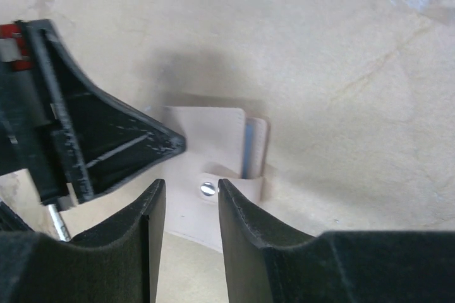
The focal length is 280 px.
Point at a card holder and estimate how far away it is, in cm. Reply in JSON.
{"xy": [225, 136], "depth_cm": 20.2}
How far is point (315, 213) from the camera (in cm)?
18.1
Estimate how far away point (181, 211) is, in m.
0.240
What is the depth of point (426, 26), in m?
0.137
